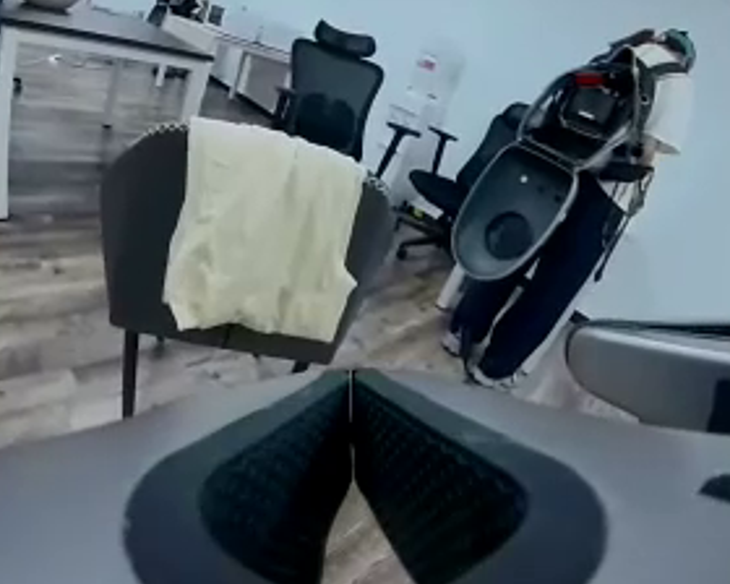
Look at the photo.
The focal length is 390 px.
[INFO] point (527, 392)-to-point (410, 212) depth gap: 1.12 metres
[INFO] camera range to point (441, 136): 2.13 metres
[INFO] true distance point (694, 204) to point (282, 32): 3.30 metres
